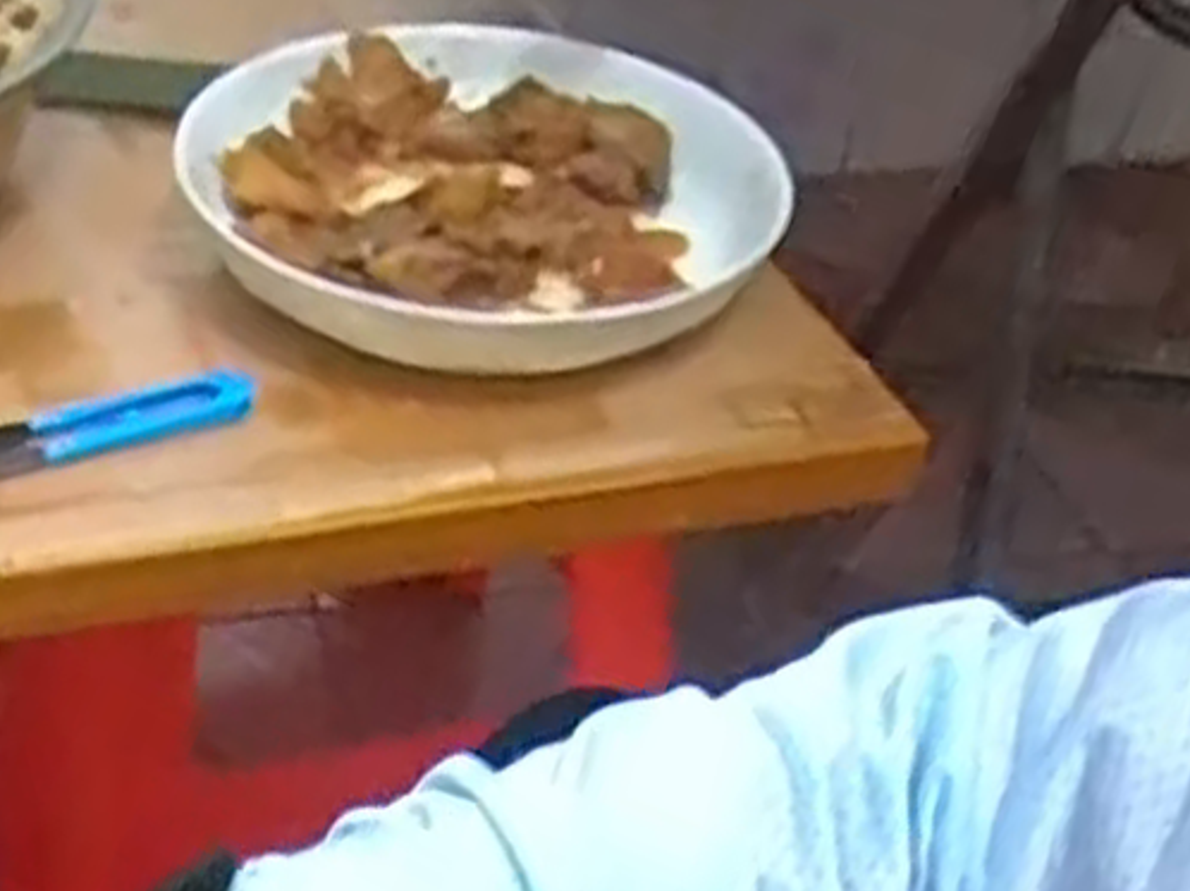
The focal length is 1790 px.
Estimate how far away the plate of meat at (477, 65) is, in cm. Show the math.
Opposite edges: (176, 186), (793, 186)
Real size ≈ 21.3 cm
Size in pixels = 793 - 176 = 617 px
Distance = focal length × real size / size in pixels = 1790 × 21.3 / 617 = 61.8 cm
